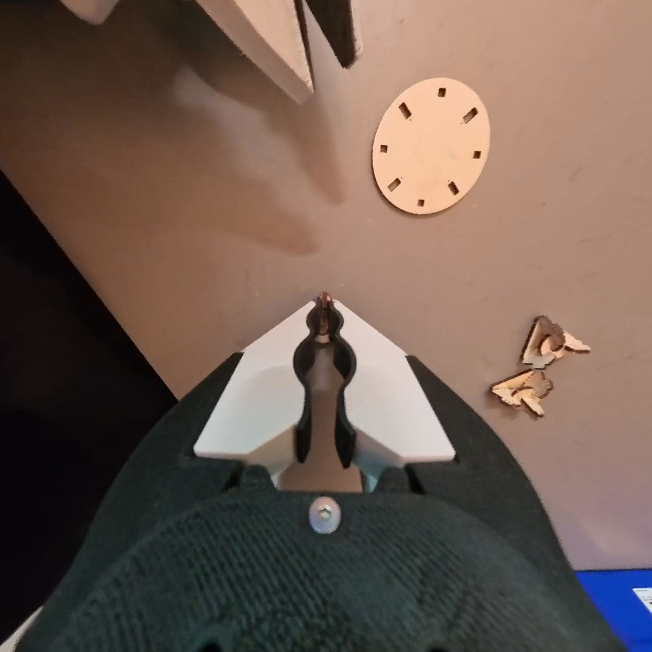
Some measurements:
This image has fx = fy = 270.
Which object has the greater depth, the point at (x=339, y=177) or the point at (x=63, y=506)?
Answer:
My answer is the point at (x=63, y=506).
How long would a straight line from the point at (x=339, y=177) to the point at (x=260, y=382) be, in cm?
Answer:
10.7 cm
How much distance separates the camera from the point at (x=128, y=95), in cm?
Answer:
It's about 12.1 cm away.
